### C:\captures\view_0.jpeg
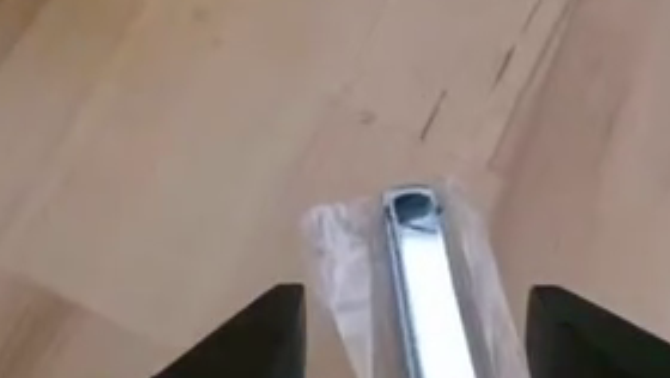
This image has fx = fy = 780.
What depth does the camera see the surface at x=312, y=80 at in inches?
7.1 in
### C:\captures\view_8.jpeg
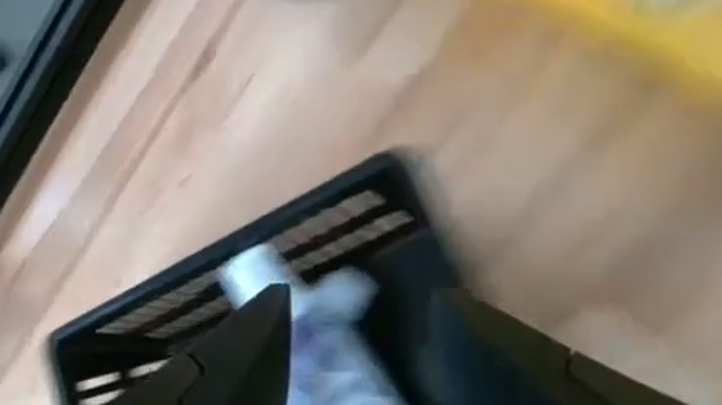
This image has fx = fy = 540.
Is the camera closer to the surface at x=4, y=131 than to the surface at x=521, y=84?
no
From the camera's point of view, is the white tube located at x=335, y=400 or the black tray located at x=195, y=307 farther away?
the black tray
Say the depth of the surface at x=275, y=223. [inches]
6.3 in
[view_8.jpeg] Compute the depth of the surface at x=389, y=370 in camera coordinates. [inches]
7.6 in
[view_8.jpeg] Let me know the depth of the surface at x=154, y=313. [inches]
7.6 in
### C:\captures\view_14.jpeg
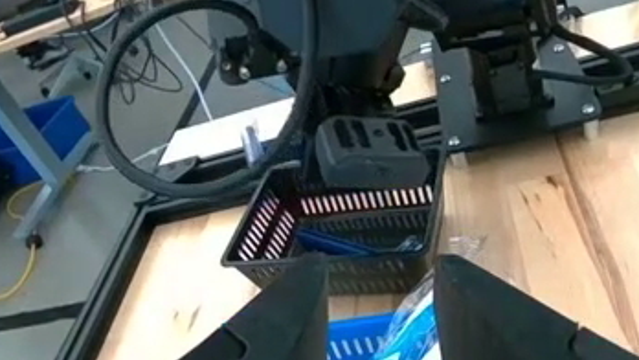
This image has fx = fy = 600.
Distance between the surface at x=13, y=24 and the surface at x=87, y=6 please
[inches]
12.2 in
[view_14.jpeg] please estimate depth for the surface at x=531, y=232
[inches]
16.5 in
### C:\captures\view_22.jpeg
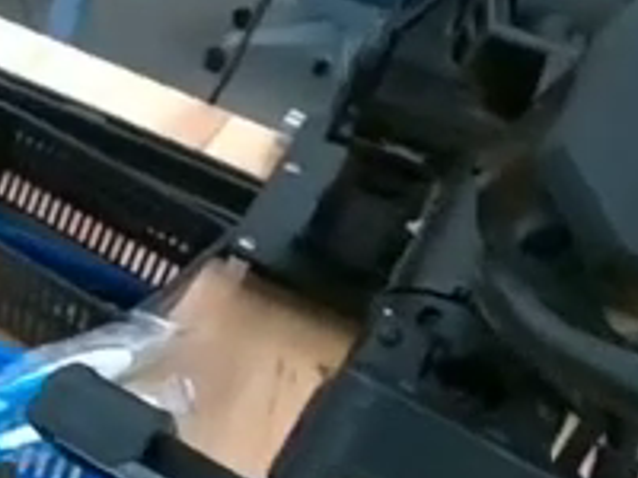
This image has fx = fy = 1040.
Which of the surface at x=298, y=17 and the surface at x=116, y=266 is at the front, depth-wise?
the surface at x=116, y=266
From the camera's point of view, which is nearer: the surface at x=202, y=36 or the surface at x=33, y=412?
the surface at x=33, y=412
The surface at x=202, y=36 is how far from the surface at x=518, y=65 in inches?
114.1 in
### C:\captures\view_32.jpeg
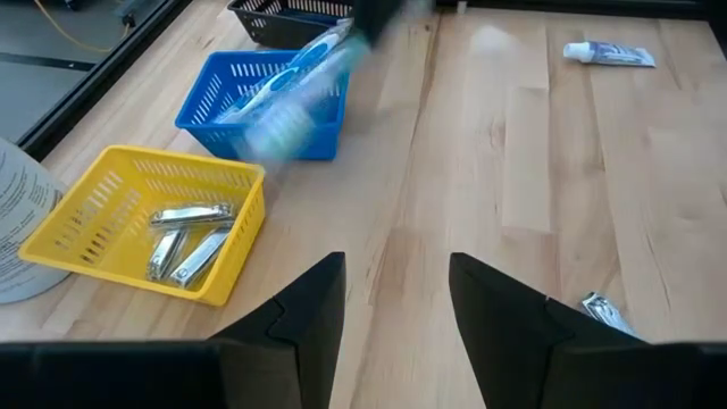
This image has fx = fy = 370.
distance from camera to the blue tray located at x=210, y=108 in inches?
15.0 in
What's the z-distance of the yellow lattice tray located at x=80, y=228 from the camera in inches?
11.8 in
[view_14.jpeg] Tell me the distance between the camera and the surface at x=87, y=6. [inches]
74.2 in
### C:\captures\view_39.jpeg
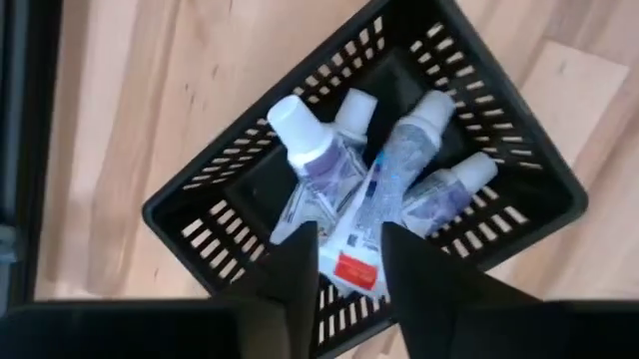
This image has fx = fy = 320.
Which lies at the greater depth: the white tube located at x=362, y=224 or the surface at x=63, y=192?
the surface at x=63, y=192
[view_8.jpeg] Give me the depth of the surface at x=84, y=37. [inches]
10.4 in
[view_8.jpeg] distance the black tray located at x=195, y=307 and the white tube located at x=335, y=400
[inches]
2.6 in
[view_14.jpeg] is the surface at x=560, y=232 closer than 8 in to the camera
no
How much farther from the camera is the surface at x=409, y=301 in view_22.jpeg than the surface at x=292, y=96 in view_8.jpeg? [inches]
1.8 in
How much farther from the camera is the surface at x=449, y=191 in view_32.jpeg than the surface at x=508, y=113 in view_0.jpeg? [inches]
6.3 in
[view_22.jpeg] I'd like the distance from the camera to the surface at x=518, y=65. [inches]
11.0 in
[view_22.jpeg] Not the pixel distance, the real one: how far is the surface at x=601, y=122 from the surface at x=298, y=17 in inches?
128.2 in
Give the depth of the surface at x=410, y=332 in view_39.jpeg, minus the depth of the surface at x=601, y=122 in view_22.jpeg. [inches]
-5.0 in
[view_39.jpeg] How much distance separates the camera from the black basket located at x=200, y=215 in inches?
6.5 in
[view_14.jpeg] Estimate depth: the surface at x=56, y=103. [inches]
124.4 in
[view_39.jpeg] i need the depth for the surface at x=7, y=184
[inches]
7.7 in
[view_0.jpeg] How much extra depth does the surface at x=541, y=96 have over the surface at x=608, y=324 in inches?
3.7 in
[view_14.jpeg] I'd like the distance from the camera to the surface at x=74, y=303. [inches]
80.4 in
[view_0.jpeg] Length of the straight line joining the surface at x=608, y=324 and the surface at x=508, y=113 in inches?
3.8 in
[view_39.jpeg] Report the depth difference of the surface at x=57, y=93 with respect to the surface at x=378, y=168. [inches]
1.6 in
